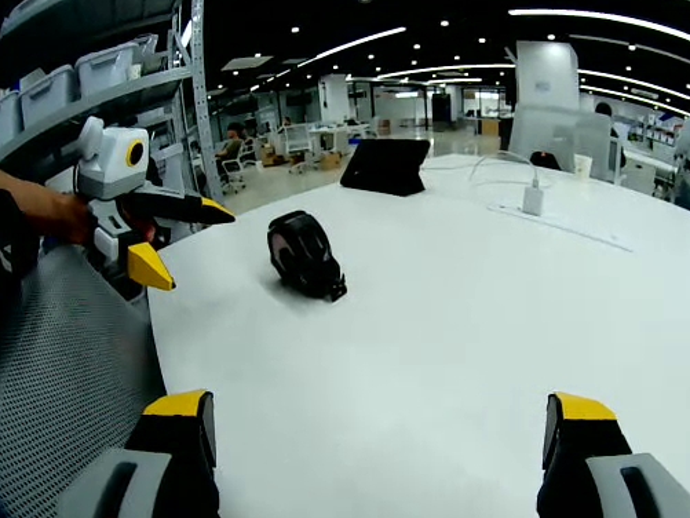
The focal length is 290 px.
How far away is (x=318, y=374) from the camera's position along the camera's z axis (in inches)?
8.86

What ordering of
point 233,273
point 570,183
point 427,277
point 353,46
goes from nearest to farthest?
point 427,277, point 233,273, point 570,183, point 353,46

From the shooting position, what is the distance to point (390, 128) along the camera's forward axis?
15.939 feet

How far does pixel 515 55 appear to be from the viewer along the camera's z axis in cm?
351.2

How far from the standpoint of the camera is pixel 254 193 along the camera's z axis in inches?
141.11

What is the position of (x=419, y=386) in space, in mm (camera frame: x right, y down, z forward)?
(54, 96, 199)

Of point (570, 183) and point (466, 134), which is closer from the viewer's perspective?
point (570, 183)

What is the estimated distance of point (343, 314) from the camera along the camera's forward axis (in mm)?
291

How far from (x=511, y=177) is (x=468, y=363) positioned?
2.327 ft

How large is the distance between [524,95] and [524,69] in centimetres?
49.6

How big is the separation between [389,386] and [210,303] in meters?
0.25

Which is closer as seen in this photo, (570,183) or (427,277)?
(427,277)

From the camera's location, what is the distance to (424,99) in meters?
4.66

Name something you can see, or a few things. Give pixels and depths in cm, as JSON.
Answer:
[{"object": "tape measure", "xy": [303, 254], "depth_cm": 30.6}]

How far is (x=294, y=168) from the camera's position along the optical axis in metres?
4.34

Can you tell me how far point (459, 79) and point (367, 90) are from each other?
179.8cm

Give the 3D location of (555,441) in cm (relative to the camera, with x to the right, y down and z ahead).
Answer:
(6.5, 6.0, 6.2)

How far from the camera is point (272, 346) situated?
26.0 centimetres
